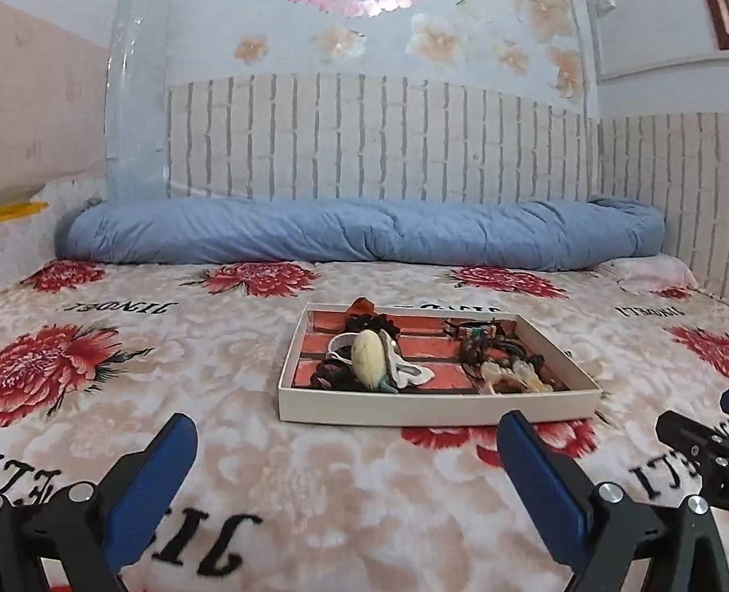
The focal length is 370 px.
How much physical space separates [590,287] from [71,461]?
3.547 ft

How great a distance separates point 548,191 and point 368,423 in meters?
1.438

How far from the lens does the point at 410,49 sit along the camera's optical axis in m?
1.154

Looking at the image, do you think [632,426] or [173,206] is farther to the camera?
[173,206]

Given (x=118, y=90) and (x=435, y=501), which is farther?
(x=118, y=90)

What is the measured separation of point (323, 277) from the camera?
2.592 ft

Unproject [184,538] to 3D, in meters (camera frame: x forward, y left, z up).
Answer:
(0.173, 0.113, -0.153)

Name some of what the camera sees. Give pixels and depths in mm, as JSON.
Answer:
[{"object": "rolled blue quilt", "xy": [363, 229], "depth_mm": 919}, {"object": "plush bed cover", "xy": [375, 559], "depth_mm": 181}]

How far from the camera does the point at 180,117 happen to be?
1128 millimetres

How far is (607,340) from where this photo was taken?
20.03 inches

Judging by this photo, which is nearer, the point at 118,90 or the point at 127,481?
the point at 127,481

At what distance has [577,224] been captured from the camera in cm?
97.0

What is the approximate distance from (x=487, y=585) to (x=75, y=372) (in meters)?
0.460

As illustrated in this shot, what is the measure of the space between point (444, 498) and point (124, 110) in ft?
5.063

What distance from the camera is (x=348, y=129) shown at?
1.231 metres

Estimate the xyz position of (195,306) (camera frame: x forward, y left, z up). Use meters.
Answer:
(0.577, 0.287, -0.015)

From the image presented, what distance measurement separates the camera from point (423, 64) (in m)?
1.177

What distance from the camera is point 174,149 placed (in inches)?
45.80
